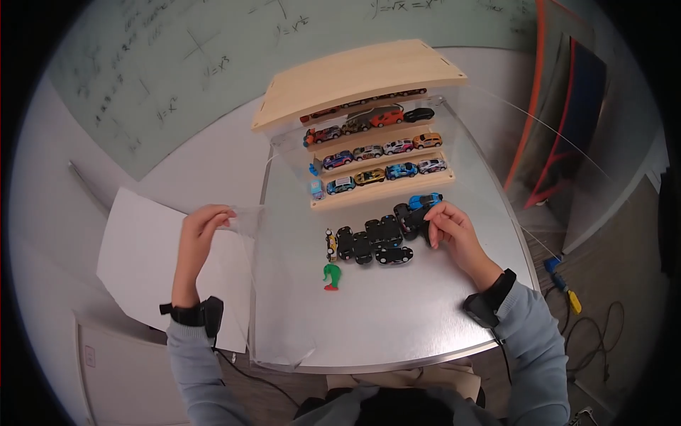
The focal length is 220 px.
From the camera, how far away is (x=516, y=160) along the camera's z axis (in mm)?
775

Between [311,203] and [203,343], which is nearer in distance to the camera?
[203,343]

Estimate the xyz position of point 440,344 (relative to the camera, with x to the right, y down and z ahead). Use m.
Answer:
(0.164, 0.203, 0.298)

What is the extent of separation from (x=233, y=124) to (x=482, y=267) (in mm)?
812

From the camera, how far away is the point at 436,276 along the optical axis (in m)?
0.357

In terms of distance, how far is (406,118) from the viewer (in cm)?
42.2

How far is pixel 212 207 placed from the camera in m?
0.284

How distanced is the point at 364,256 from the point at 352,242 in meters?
0.038

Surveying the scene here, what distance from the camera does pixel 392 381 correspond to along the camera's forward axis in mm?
378

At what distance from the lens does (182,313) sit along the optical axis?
24.5 cm

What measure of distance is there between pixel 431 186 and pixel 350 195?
17.4cm

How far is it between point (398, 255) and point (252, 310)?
32.9 cm

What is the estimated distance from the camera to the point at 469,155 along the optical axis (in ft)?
1.448

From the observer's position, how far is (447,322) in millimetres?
310

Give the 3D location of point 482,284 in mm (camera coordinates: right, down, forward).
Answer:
(221, 97, 285)

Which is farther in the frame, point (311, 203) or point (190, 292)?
point (311, 203)

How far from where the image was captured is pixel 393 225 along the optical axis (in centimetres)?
40.4

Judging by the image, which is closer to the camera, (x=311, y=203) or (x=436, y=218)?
(x=436, y=218)

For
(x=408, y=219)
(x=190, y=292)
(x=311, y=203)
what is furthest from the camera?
(x=311, y=203)

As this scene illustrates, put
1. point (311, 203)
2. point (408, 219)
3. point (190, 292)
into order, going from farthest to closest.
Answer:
point (311, 203) → point (408, 219) → point (190, 292)

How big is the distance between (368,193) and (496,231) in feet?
0.946

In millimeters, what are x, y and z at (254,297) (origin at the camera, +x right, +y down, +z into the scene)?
(-197, 164, 436)

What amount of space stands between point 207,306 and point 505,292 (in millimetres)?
461
